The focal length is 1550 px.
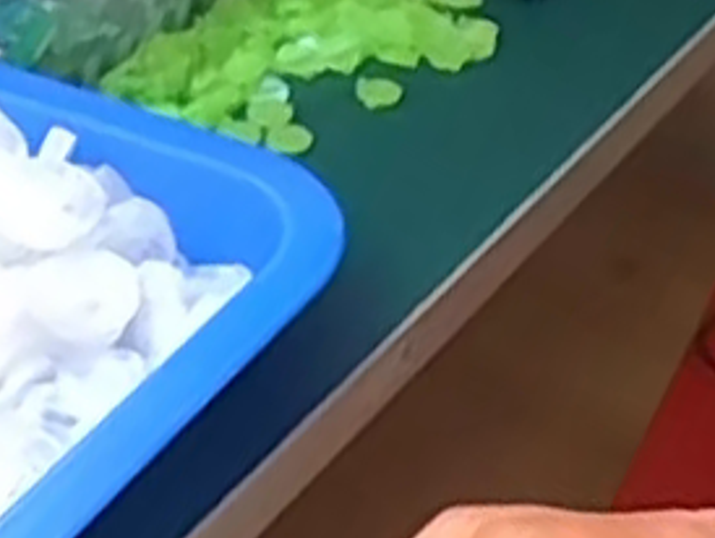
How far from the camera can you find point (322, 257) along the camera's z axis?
37.2 cm

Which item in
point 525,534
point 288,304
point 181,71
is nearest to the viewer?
point 525,534

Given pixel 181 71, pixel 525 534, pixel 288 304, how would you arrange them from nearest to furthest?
1. pixel 525 534
2. pixel 288 304
3. pixel 181 71

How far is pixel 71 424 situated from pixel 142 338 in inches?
1.48

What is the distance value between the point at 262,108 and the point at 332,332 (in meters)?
0.103

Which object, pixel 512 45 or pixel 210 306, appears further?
pixel 512 45

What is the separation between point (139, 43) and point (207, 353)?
0.169 metres

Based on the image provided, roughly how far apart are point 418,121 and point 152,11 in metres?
0.094

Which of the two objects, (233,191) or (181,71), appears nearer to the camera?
(233,191)

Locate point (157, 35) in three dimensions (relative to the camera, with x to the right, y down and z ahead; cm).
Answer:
(-6.3, -7.4, 49.4)

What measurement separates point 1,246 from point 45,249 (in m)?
0.011

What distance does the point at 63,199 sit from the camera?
0.379 m

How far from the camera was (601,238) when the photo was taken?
1678mm

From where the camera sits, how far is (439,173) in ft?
1.511

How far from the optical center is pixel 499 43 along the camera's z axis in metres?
0.522

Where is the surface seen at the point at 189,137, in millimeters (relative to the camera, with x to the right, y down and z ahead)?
(-44, -34, 407)

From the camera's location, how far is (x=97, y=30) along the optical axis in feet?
1.579

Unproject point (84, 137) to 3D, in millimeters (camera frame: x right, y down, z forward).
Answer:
(-72, -35, 411)

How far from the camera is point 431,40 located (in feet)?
1.692

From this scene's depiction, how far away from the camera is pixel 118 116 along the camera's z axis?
41.5 cm

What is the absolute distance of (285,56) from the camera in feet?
1.659

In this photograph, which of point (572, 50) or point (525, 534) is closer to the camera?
point (525, 534)

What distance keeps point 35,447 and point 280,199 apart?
91 mm
